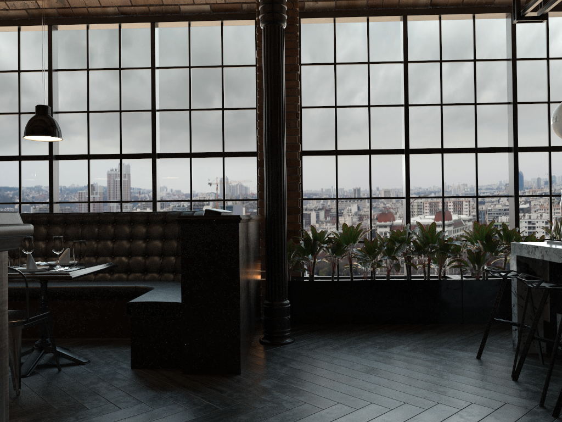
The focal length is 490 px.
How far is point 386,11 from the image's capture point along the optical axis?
5.61 meters

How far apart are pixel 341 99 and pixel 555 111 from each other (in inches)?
97.9

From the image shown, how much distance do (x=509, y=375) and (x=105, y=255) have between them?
391cm

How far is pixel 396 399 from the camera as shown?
300 centimetres

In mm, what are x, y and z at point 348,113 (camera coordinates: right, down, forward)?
(793, -1139, 5692)

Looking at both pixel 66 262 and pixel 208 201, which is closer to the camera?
pixel 66 262

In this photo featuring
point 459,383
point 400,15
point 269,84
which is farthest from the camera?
point 400,15

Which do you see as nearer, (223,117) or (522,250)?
(522,250)

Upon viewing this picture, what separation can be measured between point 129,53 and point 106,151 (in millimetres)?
1199

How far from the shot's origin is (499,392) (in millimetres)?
3102

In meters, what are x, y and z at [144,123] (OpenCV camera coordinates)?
(-1.62, -1.03, 5.78)

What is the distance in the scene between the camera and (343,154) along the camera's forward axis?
567 cm

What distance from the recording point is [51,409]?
115 inches

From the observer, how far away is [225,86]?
5.74 m

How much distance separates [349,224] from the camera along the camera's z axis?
18.6 feet

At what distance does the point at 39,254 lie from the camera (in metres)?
5.15

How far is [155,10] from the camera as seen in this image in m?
5.66

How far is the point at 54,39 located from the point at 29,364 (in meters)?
3.94

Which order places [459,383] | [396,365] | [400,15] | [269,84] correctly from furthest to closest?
1. [400,15]
2. [269,84]
3. [396,365]
4. [459,383]

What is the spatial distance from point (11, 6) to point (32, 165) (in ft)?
6.02

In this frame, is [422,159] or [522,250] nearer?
[522,250]

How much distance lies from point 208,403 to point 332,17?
445cm

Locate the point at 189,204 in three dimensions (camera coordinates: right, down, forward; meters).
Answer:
(-1.08, -0.07, 5.75)
